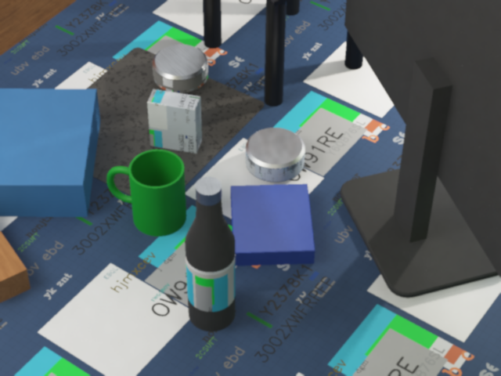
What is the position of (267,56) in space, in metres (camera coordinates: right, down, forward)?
(0.025, -0.193, 1.706)

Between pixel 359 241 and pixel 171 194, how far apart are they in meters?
0.263

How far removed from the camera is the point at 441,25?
137.4 cm

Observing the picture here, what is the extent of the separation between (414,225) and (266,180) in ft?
0.758

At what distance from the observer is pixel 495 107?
1281 millimetres

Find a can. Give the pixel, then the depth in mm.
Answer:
(180,68), 1775 mm

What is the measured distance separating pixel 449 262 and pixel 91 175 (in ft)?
1.683

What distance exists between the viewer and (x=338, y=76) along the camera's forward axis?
182.0 centimetres

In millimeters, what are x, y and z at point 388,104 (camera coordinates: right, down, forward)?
(211, -127, 1774)

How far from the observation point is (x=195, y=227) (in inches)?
53.62

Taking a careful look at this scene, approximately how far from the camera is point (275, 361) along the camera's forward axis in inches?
56.55

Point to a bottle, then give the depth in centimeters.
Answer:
(210,261), 137.2 centimeters

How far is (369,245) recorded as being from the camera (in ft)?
5.117

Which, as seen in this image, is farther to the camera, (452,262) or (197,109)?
(197,109)

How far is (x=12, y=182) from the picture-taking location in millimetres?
1561

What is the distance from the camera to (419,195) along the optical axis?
1499mm

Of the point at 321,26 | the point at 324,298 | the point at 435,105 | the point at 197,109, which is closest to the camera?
the point at 435,105

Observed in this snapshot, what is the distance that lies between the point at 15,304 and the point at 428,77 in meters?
0.597

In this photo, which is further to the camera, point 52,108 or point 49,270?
point 52,108
